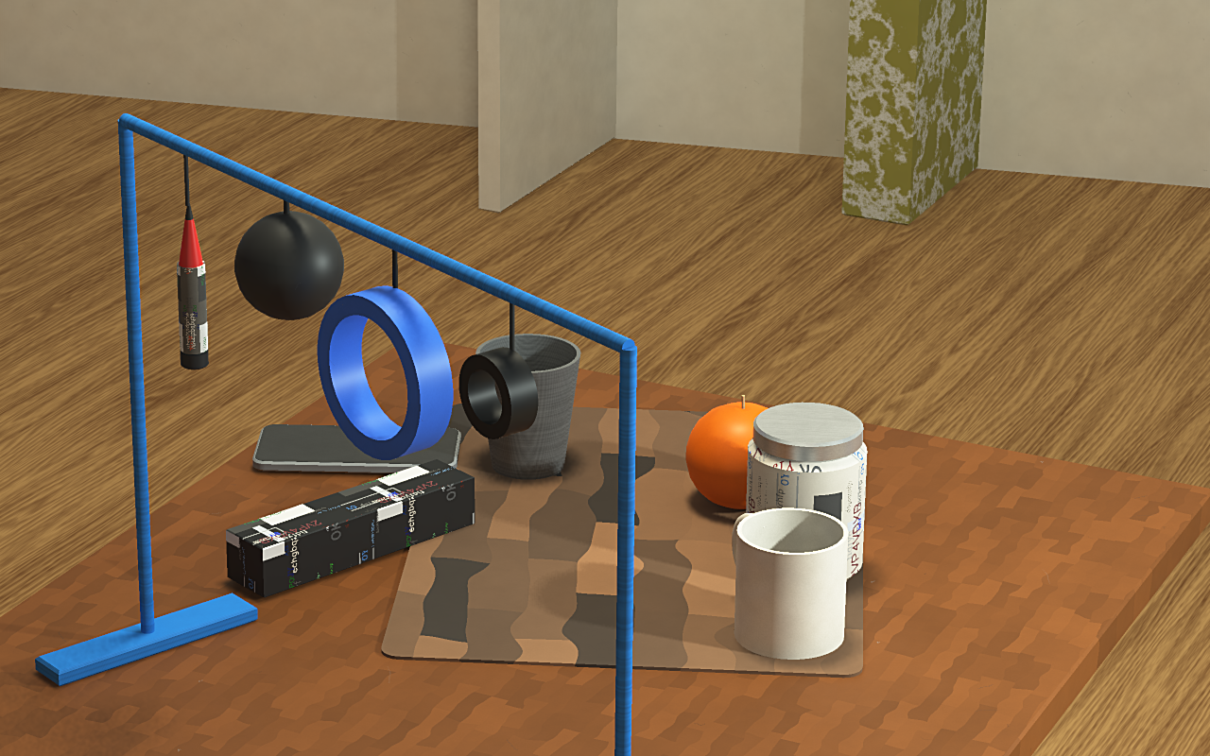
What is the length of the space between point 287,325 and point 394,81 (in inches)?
37.07

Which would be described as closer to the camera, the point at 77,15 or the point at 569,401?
the point at 569,401

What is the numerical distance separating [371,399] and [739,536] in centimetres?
37.4

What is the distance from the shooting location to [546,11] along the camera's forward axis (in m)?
5.31

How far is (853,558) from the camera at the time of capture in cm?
244.6

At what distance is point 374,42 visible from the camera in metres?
5.67

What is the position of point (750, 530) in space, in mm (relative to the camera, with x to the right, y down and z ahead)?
(100, 105, 2370)

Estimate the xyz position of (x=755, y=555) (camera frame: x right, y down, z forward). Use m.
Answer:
(0.102, 0.120, 2.324)

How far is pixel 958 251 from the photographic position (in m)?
5.15

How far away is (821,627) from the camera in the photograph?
7.676 ft

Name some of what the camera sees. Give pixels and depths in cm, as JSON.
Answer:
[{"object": "ball", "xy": [288, 266], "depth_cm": 206.8}]

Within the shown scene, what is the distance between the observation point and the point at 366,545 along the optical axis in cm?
247.2

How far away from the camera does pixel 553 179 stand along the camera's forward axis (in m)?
5.44

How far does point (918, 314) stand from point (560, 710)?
2.70 metres

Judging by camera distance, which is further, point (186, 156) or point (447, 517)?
point (447, 517)

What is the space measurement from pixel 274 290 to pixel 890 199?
10.656 ft

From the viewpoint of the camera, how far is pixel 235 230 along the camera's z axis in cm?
520.8

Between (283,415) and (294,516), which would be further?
(283,415)
